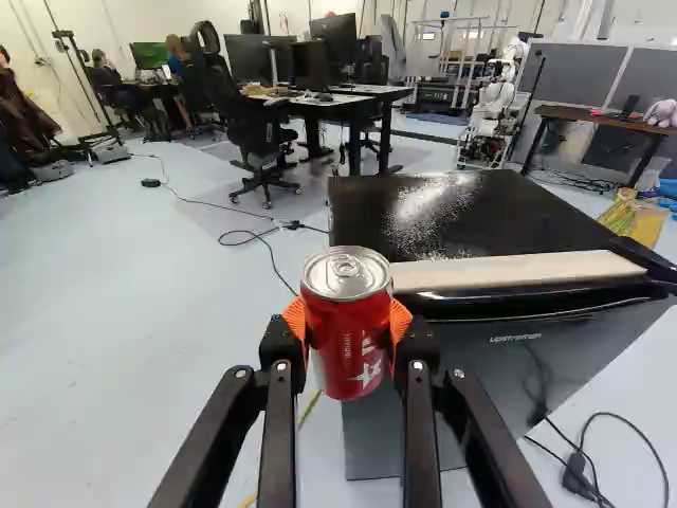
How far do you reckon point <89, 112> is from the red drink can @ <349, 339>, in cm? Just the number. 649.1
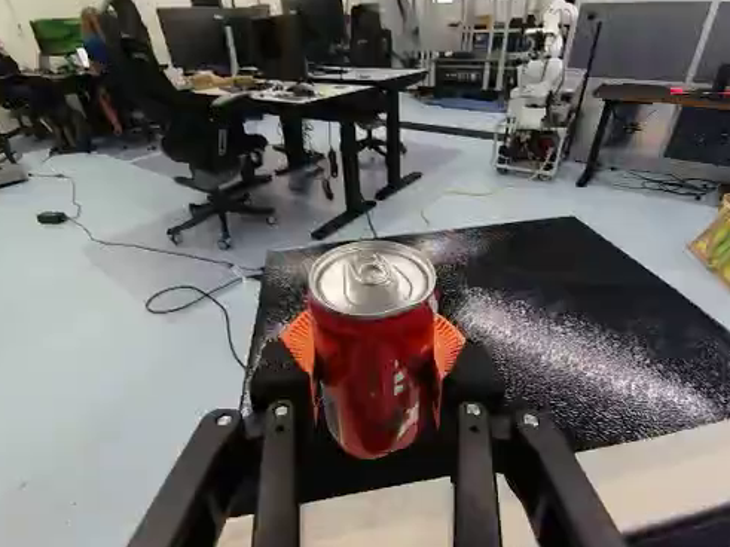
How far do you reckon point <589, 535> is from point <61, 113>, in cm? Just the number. 555.1
